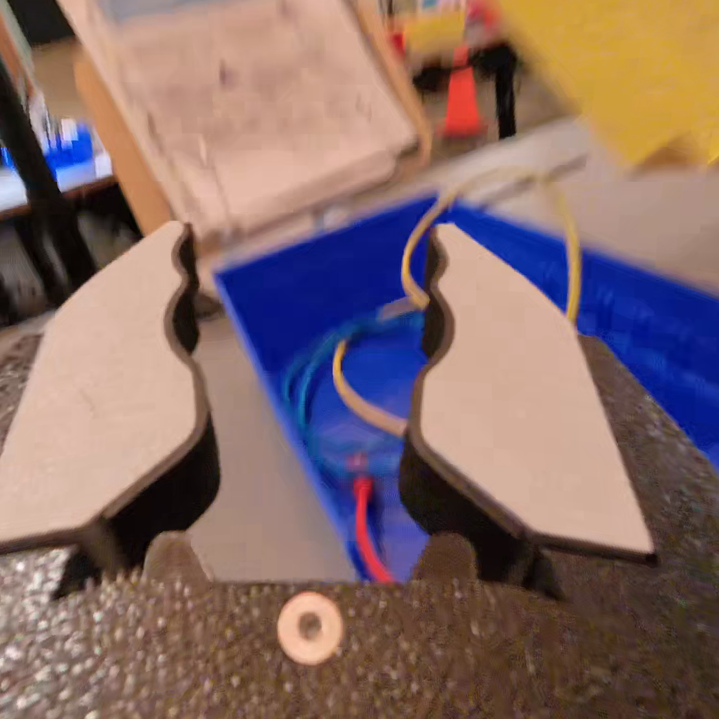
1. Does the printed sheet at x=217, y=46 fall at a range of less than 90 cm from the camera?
yes
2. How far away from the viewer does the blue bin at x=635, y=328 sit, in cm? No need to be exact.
About 32 cm.
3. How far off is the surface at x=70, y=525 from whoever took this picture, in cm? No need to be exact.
Around 6 cm.
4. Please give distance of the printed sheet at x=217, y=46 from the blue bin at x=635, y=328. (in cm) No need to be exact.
Roughly 45 cm.
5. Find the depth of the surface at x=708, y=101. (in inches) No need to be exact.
Estimated at 7 in.
